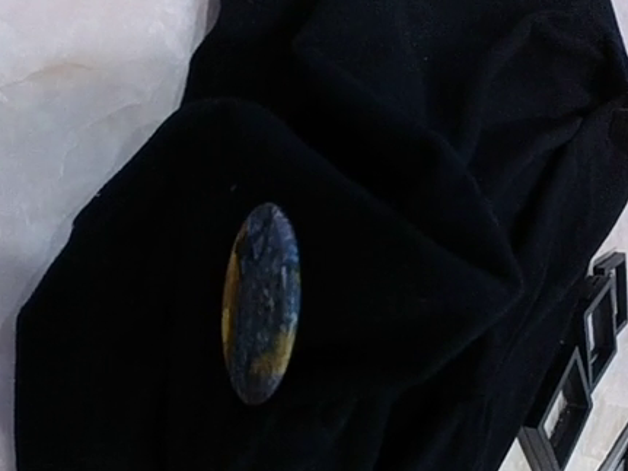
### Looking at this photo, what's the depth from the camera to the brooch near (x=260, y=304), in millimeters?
103mm

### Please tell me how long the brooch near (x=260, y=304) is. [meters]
0.042m

